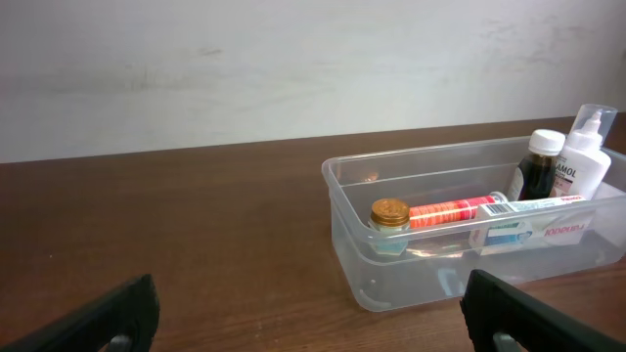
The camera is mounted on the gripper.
The sideways correction needed to align the end effector with the bottle at pixel <533, 176> is 24.9 cm right.
With respect to the gripper tips, the lateral displacement of the container at pixel <440, 174> is 14.6 cm right.
The axial distance from the jaws to the container at pixel <440, 174> is 26.0 cm.
